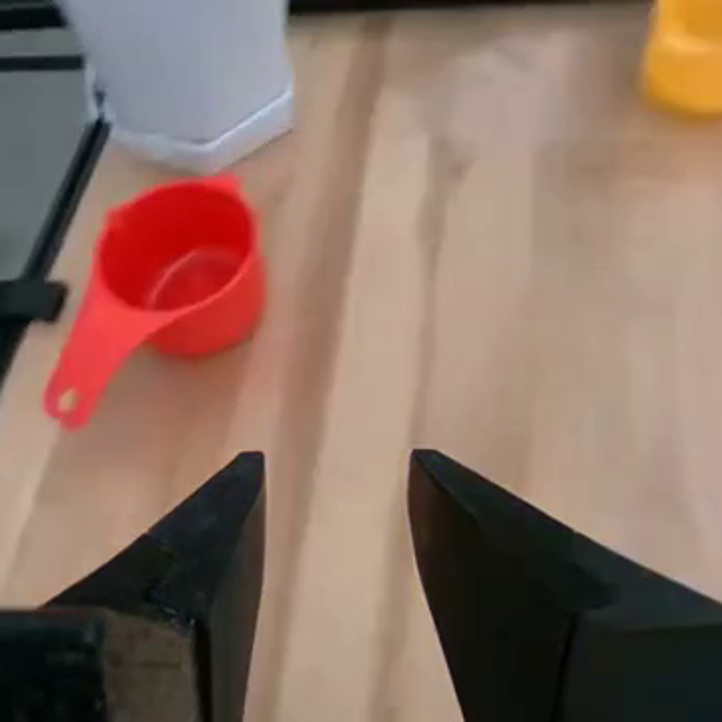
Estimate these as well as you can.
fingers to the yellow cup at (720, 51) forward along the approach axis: 26.5 centimeters
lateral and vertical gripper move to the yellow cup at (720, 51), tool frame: 21.5 centimeters right / 9.1 centimeters up
